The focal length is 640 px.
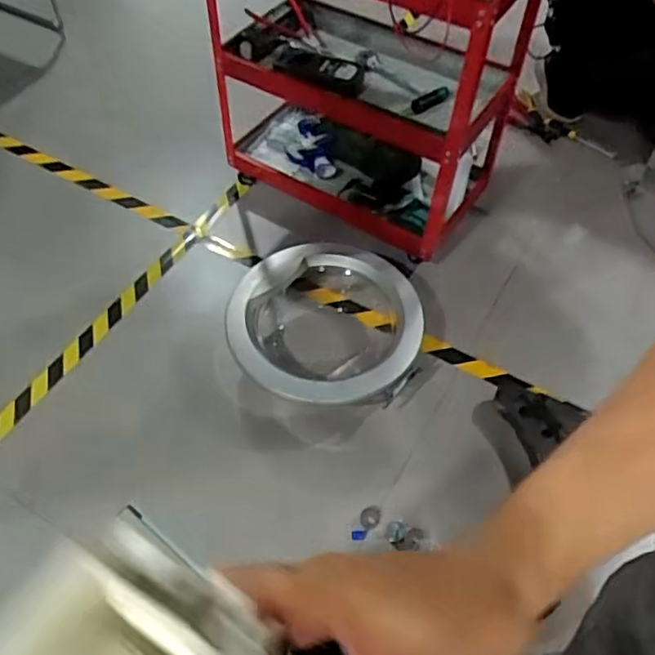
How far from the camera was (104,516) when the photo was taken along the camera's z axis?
128.0 cm

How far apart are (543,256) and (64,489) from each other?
1.254 metres

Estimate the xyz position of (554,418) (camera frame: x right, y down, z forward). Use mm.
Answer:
(476, 191, 1344)

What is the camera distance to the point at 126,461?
1342 mm

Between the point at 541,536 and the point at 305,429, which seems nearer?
the point at 541,536

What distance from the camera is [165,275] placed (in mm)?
1667

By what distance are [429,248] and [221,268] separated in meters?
0.547

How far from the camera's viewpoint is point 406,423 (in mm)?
1433

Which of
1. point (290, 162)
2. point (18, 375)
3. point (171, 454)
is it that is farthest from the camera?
point (290, 162)

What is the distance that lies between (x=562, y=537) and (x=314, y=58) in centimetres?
146.7

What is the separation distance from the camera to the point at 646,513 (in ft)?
0.966

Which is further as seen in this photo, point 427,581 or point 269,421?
point 269,421

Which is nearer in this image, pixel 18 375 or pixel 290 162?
pixel 18 375

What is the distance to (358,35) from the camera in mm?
1582

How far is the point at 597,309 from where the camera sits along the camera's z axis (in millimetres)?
1599

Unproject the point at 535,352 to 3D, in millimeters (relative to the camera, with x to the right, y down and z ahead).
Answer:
(499, 60, 1542)

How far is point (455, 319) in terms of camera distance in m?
1.562

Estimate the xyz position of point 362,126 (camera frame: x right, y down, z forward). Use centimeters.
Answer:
(8.0, -46.2, 147.5)

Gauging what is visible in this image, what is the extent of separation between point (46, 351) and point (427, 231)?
98.6 cm

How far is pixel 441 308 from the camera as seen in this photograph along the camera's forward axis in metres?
1.565

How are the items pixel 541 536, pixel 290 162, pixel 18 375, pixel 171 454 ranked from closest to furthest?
1. pixel 541 536
2. pixel 171 454
3. pixel 18 375
4. pixel 290 162

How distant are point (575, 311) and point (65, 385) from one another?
122.6 cm

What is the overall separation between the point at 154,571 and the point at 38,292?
1.583m
